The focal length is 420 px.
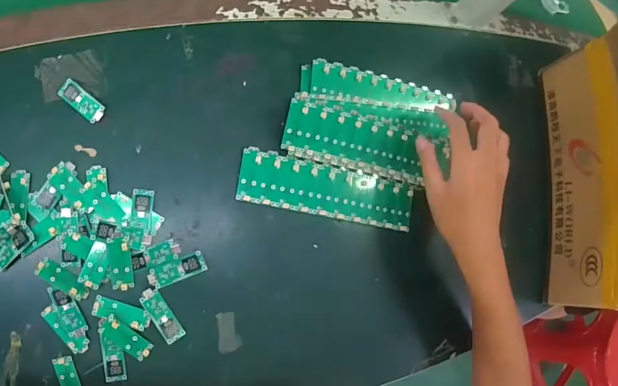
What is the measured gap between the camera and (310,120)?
1.280 ft

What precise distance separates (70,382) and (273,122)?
0.31m

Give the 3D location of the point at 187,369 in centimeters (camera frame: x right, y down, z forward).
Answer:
(-10.0, 15.8, 33.7)

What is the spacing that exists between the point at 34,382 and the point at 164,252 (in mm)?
175

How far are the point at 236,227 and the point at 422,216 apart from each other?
203 mm

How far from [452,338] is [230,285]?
10.45 inches

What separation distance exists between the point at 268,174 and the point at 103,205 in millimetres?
153

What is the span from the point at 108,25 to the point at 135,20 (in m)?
0.03

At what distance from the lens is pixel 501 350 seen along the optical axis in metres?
0.36

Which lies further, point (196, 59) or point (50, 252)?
point (196, 59)

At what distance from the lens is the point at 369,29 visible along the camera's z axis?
460mm

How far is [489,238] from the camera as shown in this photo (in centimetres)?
36.0

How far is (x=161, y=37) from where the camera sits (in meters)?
0.37

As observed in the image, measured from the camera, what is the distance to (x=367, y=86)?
0.43 meters

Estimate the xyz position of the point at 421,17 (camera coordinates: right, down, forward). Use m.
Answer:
(0.158, -0.220, 0.493)

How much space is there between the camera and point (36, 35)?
329 millimetres

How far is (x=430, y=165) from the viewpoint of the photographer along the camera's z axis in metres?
0.39

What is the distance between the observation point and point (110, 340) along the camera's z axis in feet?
1.02

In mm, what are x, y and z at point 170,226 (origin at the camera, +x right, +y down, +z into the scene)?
(-121, 30, 351)
